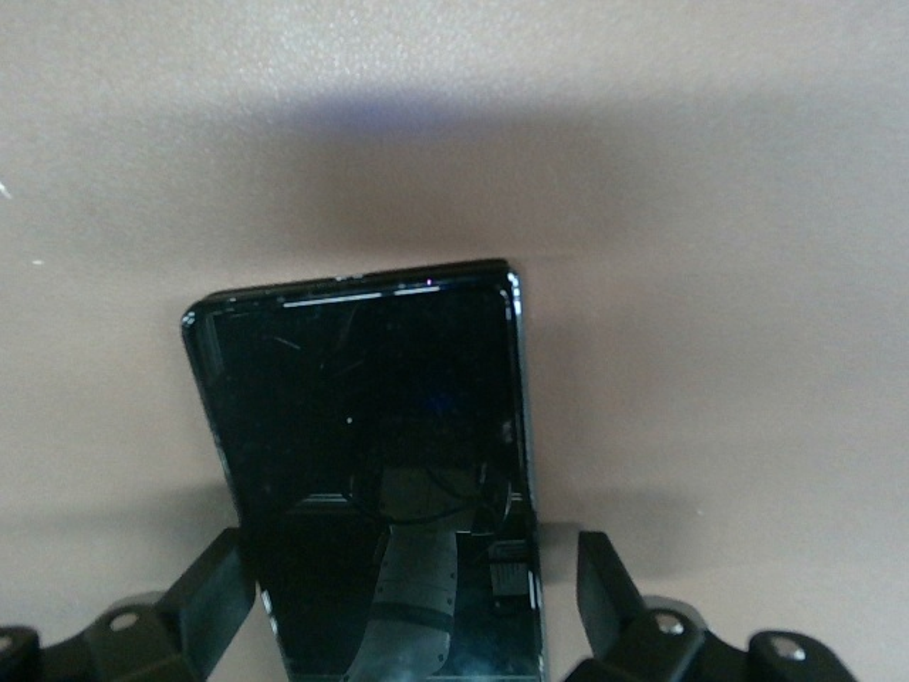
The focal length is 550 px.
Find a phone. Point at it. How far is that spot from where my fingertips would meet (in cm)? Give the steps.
Where the fingertips would meet: at (421, 543), depth ≈ 16.4 cm
Phone: at (364, 398), depth ≈ 12.2 cm
Ahead = object depth - fingertip depth = 12.2 - 16.4 = -4.2 cm
Right of the fingertips ≈ -1.0 cm
Down from the fingertips ≈ -4.7 cm
Distance = √(ahead² + right² + down²) = √((-4.2)² + (-1.0)² + (-4.7)²) = 6.4 cm
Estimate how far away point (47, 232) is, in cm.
11.5
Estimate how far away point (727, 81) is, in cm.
10.7
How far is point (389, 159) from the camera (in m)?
0.111
